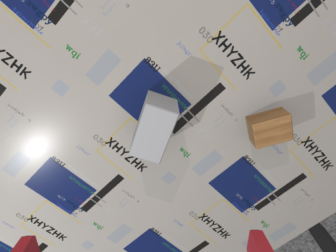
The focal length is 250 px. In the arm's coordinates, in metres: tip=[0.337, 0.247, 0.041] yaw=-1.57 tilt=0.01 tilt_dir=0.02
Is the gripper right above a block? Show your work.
Block: at (154, 127)
Spot straight below the gripper: (153, 121)
Gap right in the picture: about 0.001 m
Gap up in the picture: about -0.007 m
Picture right, in the arm's axes = (cos(yaw), sin(yaw)) = (cos(-1.57), sin(-1.57)) = (0.001, -1.000)
Picture up, in the arm's axes = (-sin(yaw), cos(yaw)) = (1.000, 0.001)
Move = gap right * picture right + gap up * picture up = 0.001 * (0.001, -1.000) + (-0.007) * (1.000, 0.001) = (-0.007, -0.001) m
New position = tip + move = (0.337, 0.247) + (-0.007, -0.001) = (0.330, 0.246) m
Length of the move = sqrt((-0.007)^2 + (-0.001)^2) = 0.007 m
Lined up (within 0.02 m)? 0.007 < 0.02, so yes
